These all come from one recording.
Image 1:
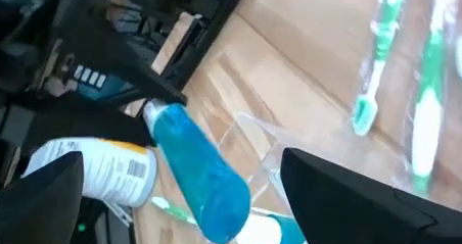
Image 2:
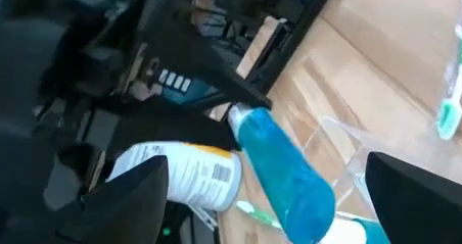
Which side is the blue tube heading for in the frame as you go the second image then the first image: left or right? left
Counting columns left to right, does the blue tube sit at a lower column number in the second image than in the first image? no
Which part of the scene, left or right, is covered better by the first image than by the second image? right
